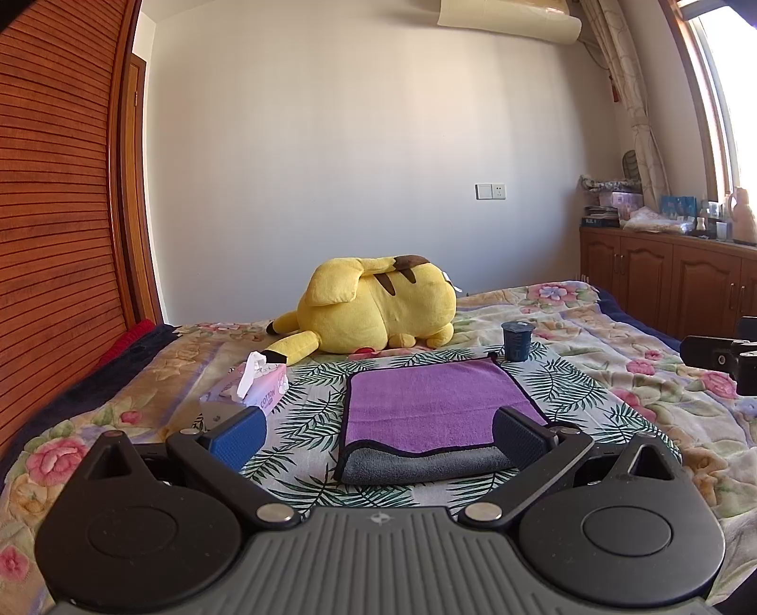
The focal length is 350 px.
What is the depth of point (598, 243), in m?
1.667
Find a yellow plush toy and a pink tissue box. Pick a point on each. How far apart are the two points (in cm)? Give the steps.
Yellow plush toy: pixel (356, 304), depth ≈ 80.0 cm
Pink tissue box: pixel (269, 387), depth ≈ 53.4 cm
Gap in the image plane ≈ 19.0 cm
Depth gap = 80.0 - 53.4 = 26.6 cm
Distance = sqrt(gap in the image plane^2 + depth gap^2) = sqrt(19.0^2 + 26.6^2) = 32.7 cm
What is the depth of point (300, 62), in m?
1.474
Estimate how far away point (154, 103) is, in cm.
143.6
